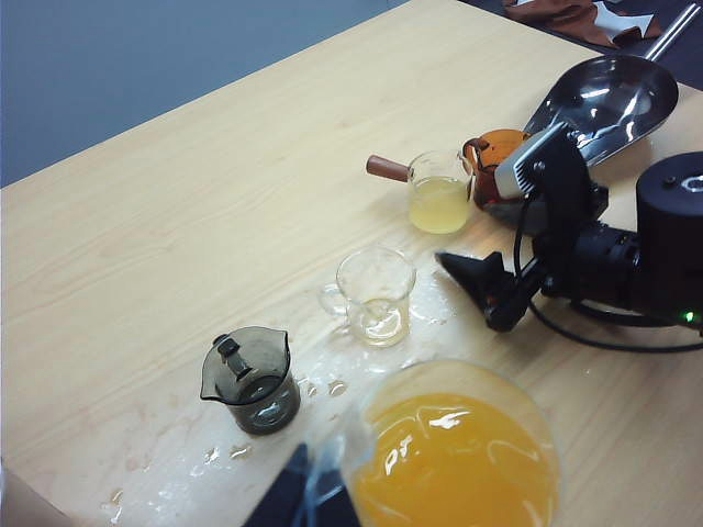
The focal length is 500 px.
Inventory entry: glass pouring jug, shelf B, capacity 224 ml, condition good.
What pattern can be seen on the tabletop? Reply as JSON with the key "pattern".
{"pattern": "wood grain"}

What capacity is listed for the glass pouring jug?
The listed capacity is 224 ml.

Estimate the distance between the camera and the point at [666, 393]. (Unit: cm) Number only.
36.3

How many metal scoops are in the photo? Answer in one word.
One

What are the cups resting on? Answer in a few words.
A light-coloured table with wet spots

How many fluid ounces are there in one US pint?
There are 16 US fluid ounces in one US pint.

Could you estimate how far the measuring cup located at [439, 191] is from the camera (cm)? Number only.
45.8

